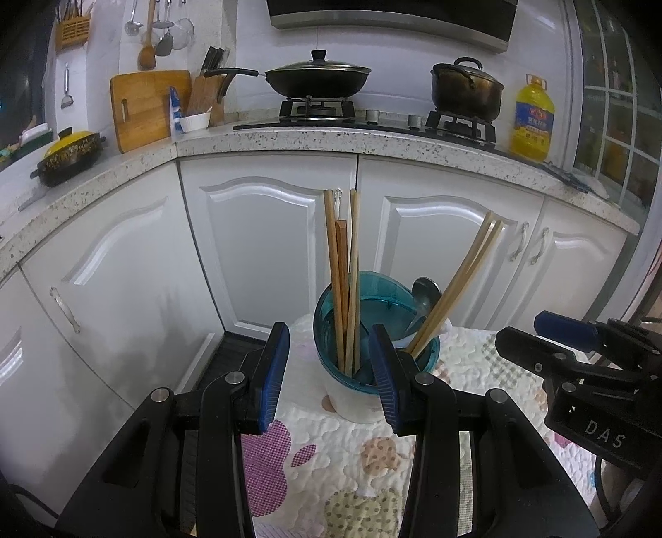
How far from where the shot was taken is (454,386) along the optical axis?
0.292 m

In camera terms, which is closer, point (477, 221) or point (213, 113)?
point (477, 221)

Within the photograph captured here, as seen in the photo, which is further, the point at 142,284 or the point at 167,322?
the point at 167,322

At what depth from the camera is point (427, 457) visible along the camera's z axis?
47 mm

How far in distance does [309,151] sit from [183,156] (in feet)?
1.072

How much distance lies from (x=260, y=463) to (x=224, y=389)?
0.745 feet

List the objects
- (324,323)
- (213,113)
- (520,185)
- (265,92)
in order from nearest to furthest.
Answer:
(324,323) < (520,185) < (213,113) < (265,92)

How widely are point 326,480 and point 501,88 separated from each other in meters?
0.924

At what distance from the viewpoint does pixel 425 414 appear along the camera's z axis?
0.212ft

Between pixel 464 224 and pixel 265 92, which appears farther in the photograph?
pixel 265 92

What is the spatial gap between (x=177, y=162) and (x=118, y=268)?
0.984 ft

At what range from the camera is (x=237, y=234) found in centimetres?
62.9

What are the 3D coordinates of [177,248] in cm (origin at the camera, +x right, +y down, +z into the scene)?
(-40.3, -5.8, 59.9)

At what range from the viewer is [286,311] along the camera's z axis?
2.533 ft

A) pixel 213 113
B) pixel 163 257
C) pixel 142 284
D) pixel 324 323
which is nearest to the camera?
pixel 324 323

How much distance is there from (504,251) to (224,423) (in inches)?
25.40

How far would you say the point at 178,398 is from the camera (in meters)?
0.070

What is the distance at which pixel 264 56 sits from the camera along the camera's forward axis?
75.5cm

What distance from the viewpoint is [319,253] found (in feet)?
2.022

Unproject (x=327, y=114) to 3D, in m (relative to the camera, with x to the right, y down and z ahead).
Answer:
(-0.001, -0.462, 0.654)

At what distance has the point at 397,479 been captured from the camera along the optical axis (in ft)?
0.650

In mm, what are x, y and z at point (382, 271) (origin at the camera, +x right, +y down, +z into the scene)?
(133, 2, 612)

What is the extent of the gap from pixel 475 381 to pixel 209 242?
0.702 m
